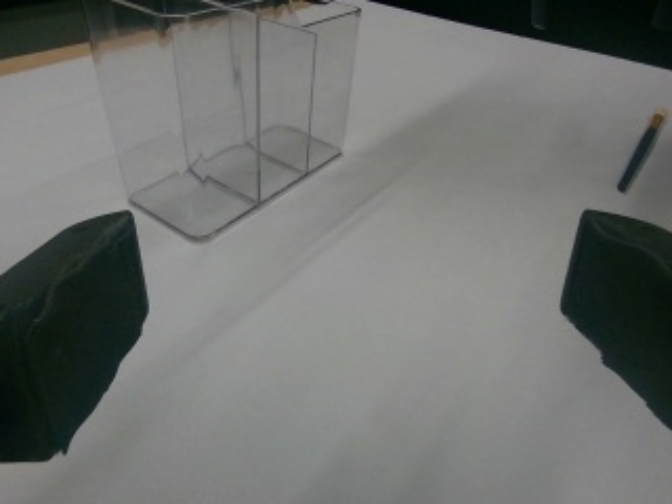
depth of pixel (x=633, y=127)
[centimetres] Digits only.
37.8
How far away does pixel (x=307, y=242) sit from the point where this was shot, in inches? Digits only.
9.0
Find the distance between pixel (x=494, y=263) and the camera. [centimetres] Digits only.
23.0
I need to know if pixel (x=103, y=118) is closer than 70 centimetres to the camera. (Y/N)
Y
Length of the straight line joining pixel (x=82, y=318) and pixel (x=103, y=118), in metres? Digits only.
0.290
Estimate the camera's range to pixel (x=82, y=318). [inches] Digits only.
2.8
